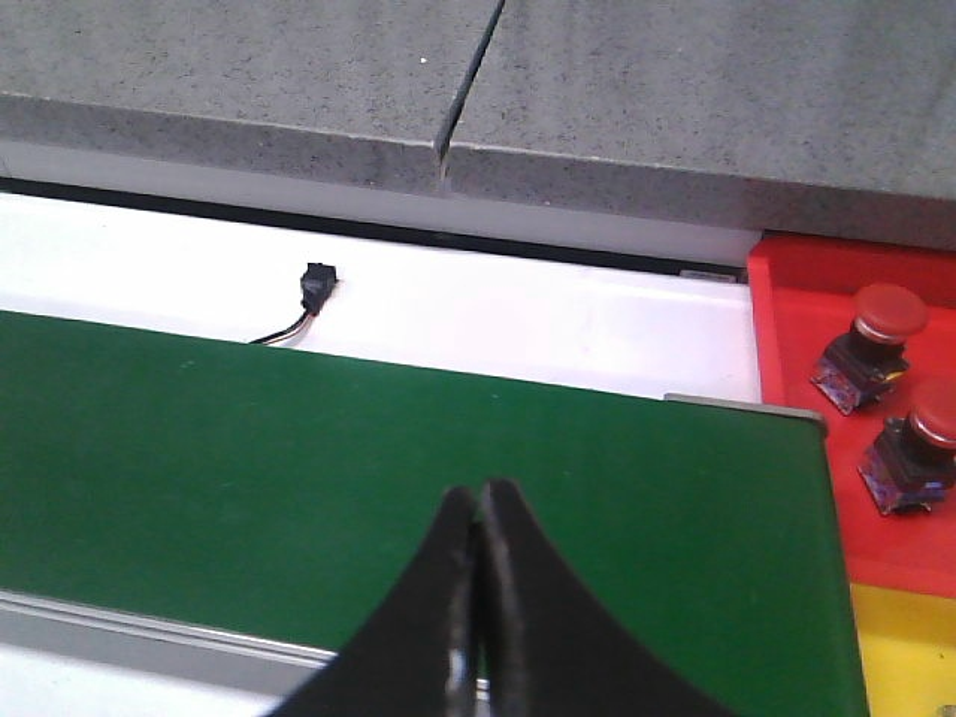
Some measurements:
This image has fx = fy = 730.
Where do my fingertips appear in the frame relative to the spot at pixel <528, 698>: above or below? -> Above
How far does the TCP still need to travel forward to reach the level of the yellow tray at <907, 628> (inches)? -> 7.4 in
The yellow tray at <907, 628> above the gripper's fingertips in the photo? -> No
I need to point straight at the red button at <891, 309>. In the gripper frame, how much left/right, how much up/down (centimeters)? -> 22.3 cm right / 5.6 cm down
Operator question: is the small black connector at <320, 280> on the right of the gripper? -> No
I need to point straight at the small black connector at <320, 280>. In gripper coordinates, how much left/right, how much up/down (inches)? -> 4.5 in left / 2.8 in down
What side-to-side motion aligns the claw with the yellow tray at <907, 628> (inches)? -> 8.0 in right
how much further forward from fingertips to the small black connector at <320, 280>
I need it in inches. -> 15.7 in
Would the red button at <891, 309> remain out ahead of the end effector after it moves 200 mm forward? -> Yes
